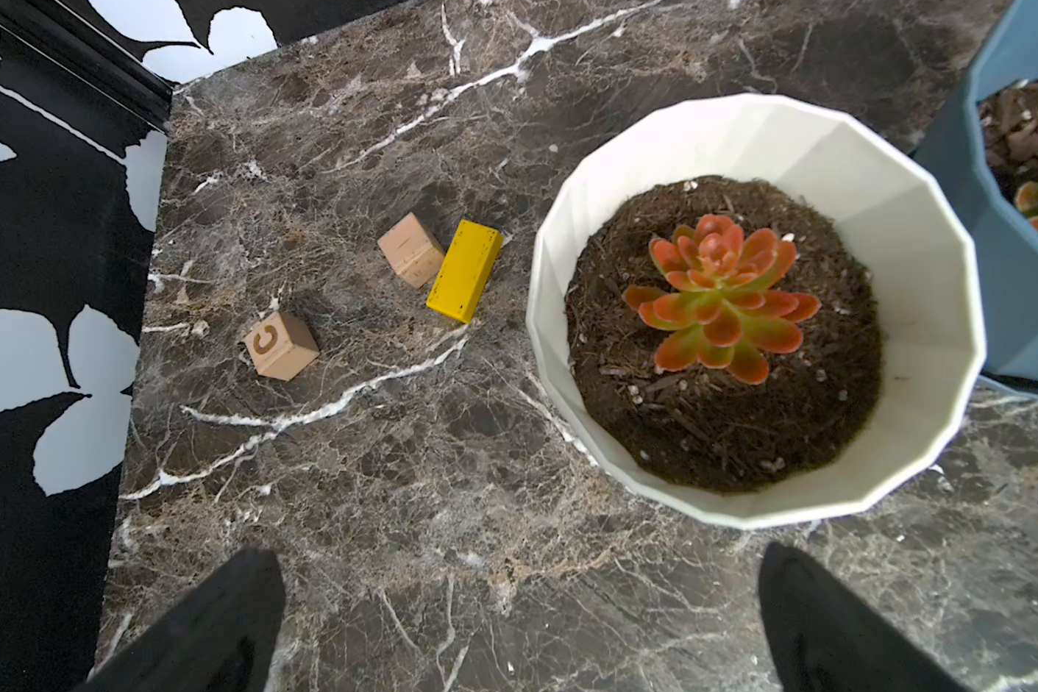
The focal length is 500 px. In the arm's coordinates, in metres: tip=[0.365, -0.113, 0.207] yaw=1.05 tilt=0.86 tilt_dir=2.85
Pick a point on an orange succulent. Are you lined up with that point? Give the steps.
Orange succulent: at (728, 318)
Spot straight below the gripper: (608, 516)
Gap right in the picture ~ 0.058 m
Gap up in the picture ~ 0.066 m
Picture right, in the arm's axes = (cos(yaw), sin(yaw)) = (cos(1.05), sin(1.05)) = (0.498, 0.867)
Picture up, in the arm's axes = (-sin(yaw), cos(yaw)) = (-0.867, 0.498)
Move = gap right * picture right + gap up * picture up = 0.058 * (0.498, 0.867) + 0.066 * (-0.867, 0.498) = (-0.028, 0.083) m
Target = tip + move = (0.365, -0.113) + (-0.028, 0.083) = (0.337, -0.030) m
Length of the move = sqrt((-0.028)**2 + 0.083**2) = 0.088 m
Lined up (within 0.02 m)? 0.088 >= 0.02, so no
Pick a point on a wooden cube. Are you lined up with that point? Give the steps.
Wooden cube: at (409, 248)
Spot straight below the gripper: (608, 516)
Gap right in the picture ~ -0.112 m
Gap up in the picture ~ 0.148 m
Picture right, in the arm's axes = (cos(yaw), sin(yaw)) = (cos(1.05), sin(1.05)) = (0.498, 0.867)
Picture up, in the arm's axes = (-sin(yaw), cos(yaw)) = (-0.867, 0.498)
Move = gap right * picture right + gap up * picture up = -0.112 * (0.498, 0.867) + 0.148 * (-0.867, 0.498) = (-0.184, -0.023) m
Target = tip + move = (0.365, -0.113) + (-0.184, -0.023) = (0.181, -0.136) m
Length of the move = sqrt((-0.184)**2 + (-0.023)**2) = 0.185 m
Lined up (within 0.02 m)? 0.185 >= 0.02, so no
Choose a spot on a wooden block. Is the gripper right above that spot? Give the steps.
Wooden block: at (282, 346)
Spot straight below the gripper: (608, 516)
Gap right in the picture ~ -0.199 m
Gap up in the picture ~ 0.094 m
Picture right, in the arm's axes = (cos(yaw), sin(yaw)) = (cos(1.05), sin(1.05)) = (0.498, 0.867)
Picture up, in the arm's axes = (-sin(yaw), cos(yaw)) = (-0.867, 0.498)
Move = gap right * picture right + gap up * picture up = -0.199 * (0.498, 0.867) + 0.094 * (-0.867, 0.498) = (-0.181, -0.126) m
Target = tip + move = (0.365, -0.113) + (-0.181, -0.126) = (0.184, -0.239) m
Length of the move = sqrt((-0.181)**2 + (-0.126)**2) = 0.221 m
Lined up (within 0.02 m)? 0.221 >= 0.02, so no
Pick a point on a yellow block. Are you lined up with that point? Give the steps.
Yellow block: at (478, 241)
Spot straight below the gripper: (608, 516)
Gap right in the picture ~ -0.071 m
Gap up in the picture ~ 0.153 m
Picture right, in the arm's axes = (cos(yaw), sin(yaw)) = (cos(1.05), sin(1.05)) = (0.498, 0.867)
Picture up, in the arm's axes = (-sin(yaw), cos(yaw)) = (-0.867, 0.498)
Move = gap right * picture right + gap up * picture up = -0.071 * (0.498, 0.867) + 0.153 * (-0.867, 0.498) = (-0.168, 0.015) m
Target = tip + move = (0.365, -0.113) + (-0.168, 0.015) = (0.197, -0.098) m
Length of the move = sqrt((-0.168)**2 + 0.015**2) = 0.169 m
Lined up (within 0.02 m)? 0.169 >= 0.02, so no
